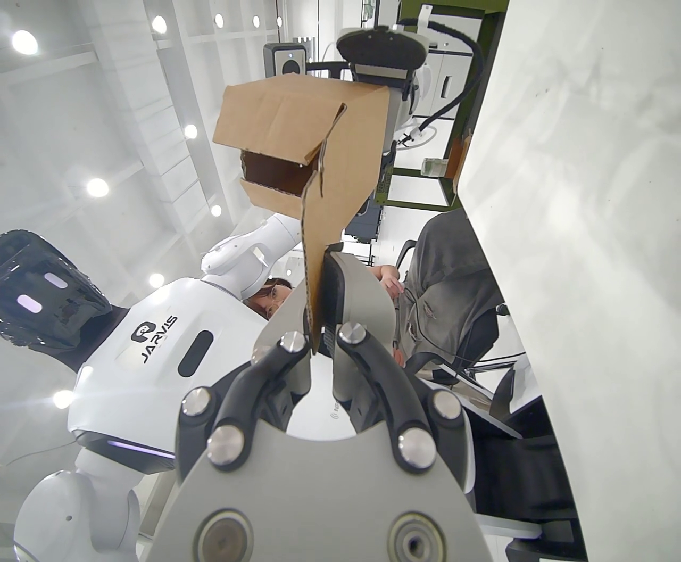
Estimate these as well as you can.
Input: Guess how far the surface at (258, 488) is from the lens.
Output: I'd estimate 4.9 cm.
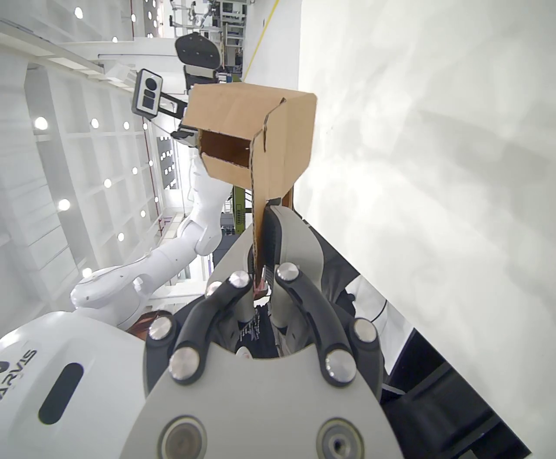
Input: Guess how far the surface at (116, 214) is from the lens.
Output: I'd estimate 532.9 cm.
